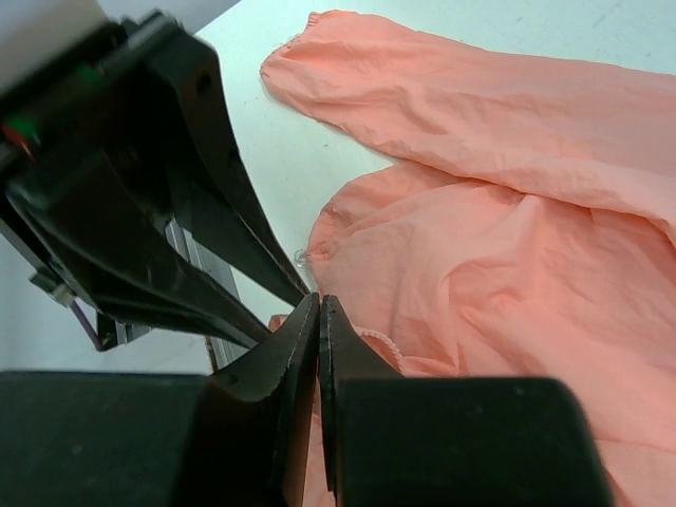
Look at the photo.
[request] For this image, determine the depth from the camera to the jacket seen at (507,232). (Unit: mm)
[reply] 255 millimetres
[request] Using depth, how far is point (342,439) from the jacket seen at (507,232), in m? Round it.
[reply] 0.25 metres
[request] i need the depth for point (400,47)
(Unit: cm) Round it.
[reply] 39 centimetres
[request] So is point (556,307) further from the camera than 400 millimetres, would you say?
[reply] No
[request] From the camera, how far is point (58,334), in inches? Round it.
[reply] 18 inches
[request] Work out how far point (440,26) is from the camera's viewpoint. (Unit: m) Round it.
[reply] 0.41 metres
